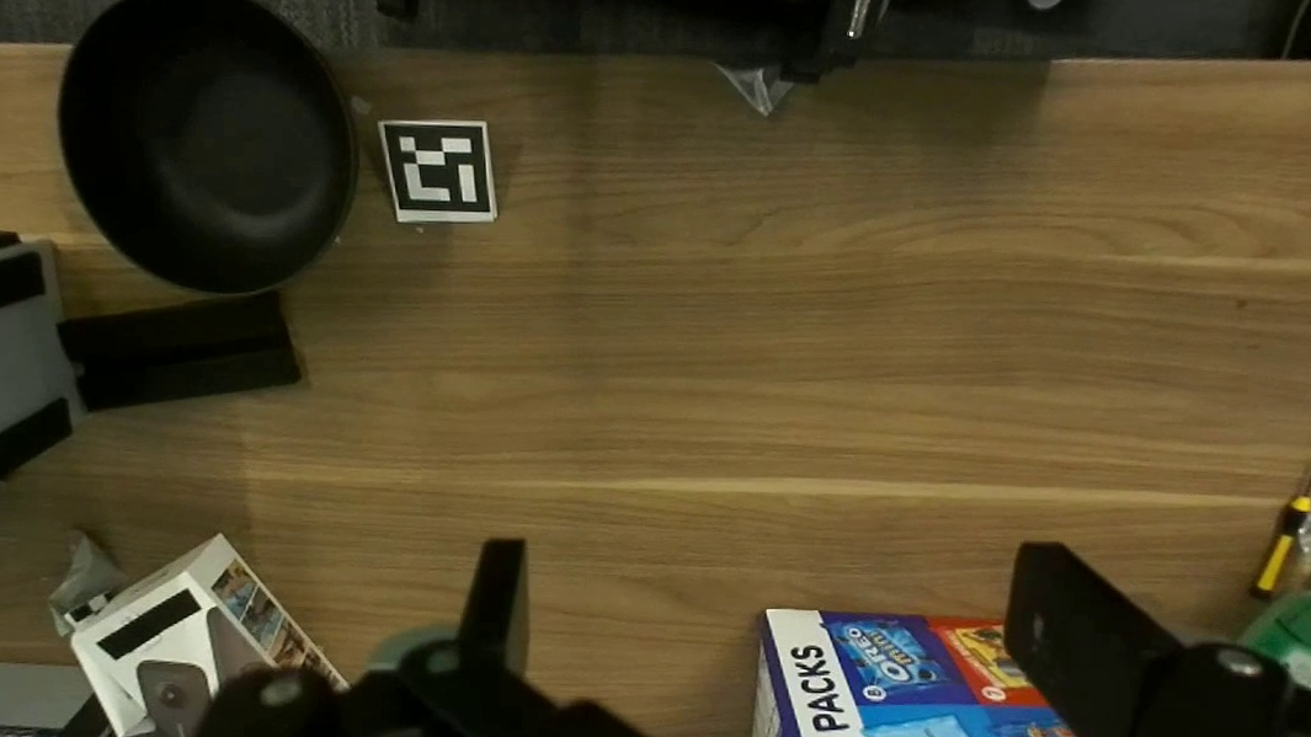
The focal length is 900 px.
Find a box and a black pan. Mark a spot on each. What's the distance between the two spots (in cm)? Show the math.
Box: pixel (196, 625), depth ≈ 64.7 cm
Black pan: pixel (201, 108), depth ≈ 58.0 cm
Offset in the image plane ≈ 34.7 cm
Depth offset = 64.7 - 58.0 = 6.7 cm
Straight-line distance = sqrt(offset in the image plane^2 + depth offset^2) = sqrt(34.7^2 + 6.7^2) = 35.3 cm
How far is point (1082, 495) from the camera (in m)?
0.656
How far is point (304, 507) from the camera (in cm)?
68.8
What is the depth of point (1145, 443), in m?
0.638
